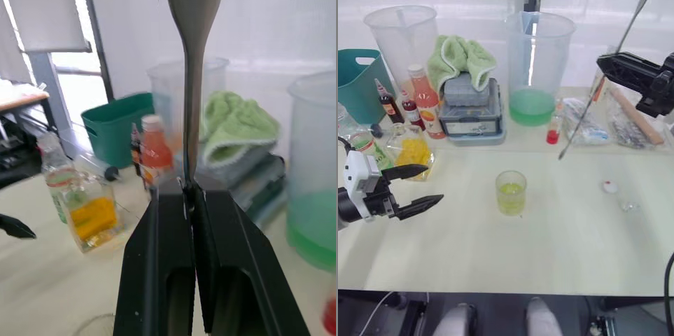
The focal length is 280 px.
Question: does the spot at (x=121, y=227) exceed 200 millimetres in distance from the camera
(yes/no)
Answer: yes

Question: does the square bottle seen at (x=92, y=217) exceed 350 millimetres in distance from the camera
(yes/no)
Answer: yes

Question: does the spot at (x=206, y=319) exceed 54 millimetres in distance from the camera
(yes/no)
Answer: yes

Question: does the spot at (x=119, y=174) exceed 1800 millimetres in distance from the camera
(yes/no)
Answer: no

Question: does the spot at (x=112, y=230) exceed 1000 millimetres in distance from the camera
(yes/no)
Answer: no

